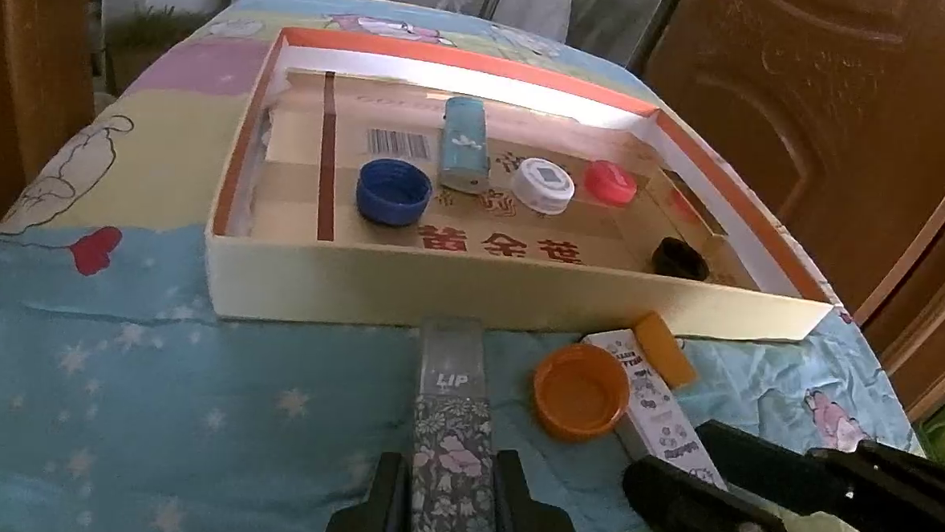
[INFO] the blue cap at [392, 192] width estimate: 29 millimetres
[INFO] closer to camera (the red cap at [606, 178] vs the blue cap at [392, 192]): The blue cap
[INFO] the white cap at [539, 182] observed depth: 222 millimetres
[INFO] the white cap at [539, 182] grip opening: 29 millimetres
